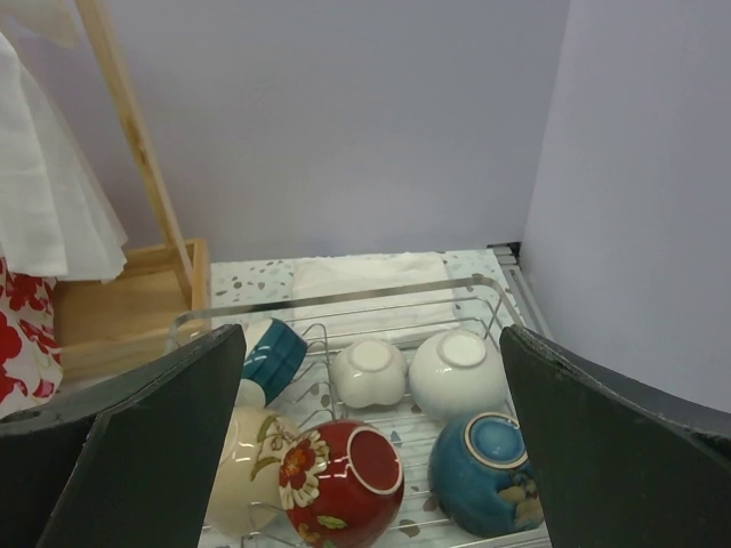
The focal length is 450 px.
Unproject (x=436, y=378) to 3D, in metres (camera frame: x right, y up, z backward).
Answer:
(0.069, -0.107, -0.495)

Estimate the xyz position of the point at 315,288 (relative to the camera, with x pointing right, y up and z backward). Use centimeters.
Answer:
(-9.3, -1.2, -71.3)

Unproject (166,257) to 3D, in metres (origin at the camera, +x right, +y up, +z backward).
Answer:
(-0.359, 0.040, -0.771)

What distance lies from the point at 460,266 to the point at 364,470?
18.75 inches

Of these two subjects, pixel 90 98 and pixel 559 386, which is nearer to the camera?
pixel 559 386

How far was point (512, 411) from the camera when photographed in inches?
20.43

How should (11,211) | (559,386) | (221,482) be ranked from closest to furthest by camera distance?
(559,386) < (11,211) < (221,482)

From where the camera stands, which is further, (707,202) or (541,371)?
(707,202)

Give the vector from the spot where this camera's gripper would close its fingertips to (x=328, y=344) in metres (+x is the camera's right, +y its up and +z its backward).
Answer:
(-0.061, -0.068, -0.463)

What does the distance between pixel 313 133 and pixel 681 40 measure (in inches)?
18.80

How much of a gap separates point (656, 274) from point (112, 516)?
0.503 m

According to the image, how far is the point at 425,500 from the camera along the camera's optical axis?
463mm

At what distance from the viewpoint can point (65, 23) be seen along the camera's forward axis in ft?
1.449

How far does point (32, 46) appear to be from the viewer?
582 mm

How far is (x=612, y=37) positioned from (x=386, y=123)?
1.042 feet

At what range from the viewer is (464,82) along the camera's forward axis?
66.3cm

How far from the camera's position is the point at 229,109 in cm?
67.3

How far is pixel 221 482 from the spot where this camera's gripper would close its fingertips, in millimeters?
299

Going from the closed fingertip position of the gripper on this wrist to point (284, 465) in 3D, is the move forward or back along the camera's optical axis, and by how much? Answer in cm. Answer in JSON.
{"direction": "forward", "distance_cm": 23.5}

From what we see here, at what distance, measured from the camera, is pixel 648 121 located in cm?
45.7

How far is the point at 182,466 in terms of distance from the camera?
0.344ft

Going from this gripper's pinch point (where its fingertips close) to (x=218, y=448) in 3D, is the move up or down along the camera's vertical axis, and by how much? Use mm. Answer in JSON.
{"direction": "down", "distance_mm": 30}

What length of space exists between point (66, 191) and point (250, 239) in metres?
0.450

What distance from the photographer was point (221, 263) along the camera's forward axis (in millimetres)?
809

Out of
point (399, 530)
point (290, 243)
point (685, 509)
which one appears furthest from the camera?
point (290, 243)

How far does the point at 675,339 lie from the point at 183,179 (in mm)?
712

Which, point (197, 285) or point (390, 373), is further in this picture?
point (197, 285)
